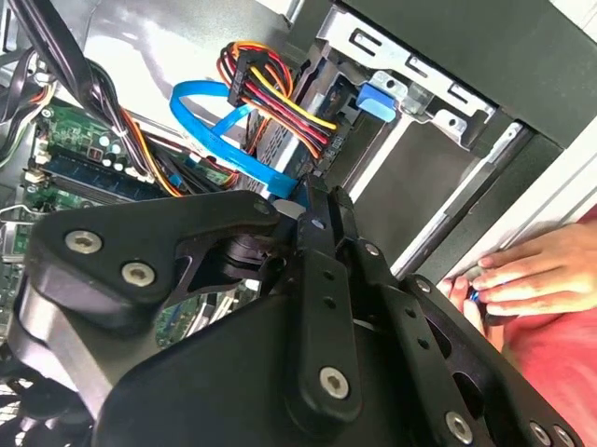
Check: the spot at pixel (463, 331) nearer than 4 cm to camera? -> no
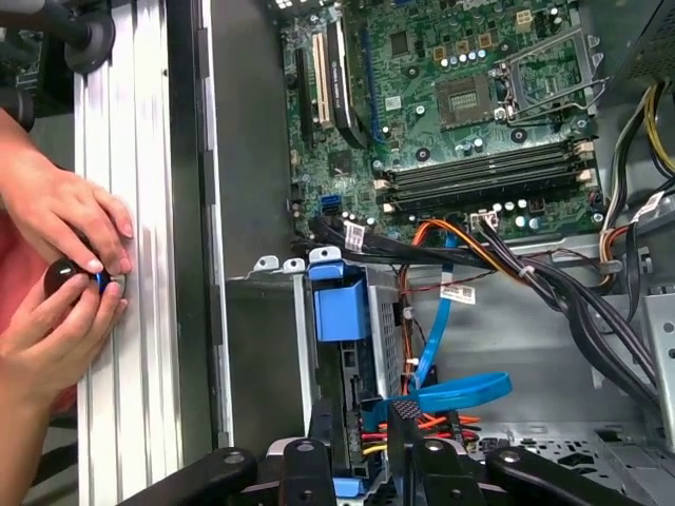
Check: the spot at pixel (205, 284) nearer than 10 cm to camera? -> no
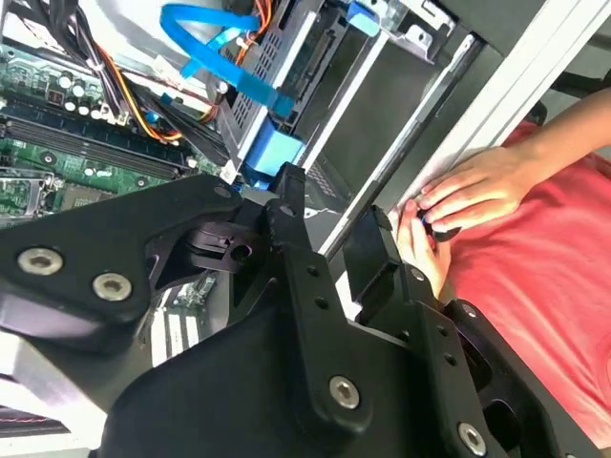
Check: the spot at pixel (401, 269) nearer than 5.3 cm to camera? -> no
